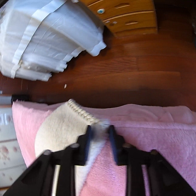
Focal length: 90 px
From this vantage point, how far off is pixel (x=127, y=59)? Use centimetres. 58.0 cm
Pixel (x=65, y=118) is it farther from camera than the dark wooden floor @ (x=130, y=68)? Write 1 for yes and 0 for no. 0
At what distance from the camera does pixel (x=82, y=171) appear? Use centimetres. 9.2 cm
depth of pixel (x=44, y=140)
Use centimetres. 14.5 cm
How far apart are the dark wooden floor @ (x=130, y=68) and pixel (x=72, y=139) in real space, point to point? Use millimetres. 575 mm
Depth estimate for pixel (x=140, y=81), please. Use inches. 21.0 in
